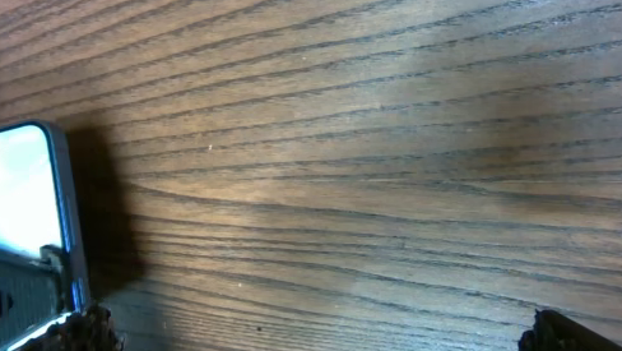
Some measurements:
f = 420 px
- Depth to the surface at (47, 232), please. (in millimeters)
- 150mm
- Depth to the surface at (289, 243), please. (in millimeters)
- 157mm
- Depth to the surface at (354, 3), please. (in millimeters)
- 130mm
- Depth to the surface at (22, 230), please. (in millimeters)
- 153mm
